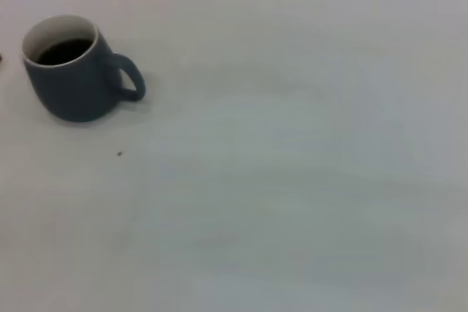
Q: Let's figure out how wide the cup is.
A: 90 millimetres.
